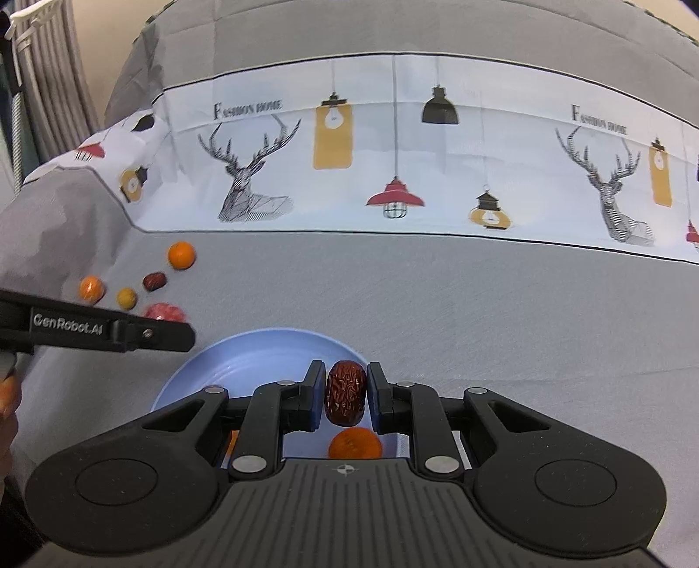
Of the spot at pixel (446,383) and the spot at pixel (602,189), the spot at pixel (446,383) is lower.
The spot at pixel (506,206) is 1.6 cm above the work surface.
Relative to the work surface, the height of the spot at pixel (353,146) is 7.3 cm.
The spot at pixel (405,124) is 10.5 cm above the work surface.
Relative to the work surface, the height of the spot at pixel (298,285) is 0.0 cm.
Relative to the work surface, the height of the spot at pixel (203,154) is 7.8 cm.
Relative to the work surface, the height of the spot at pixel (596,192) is 4.7 cm.
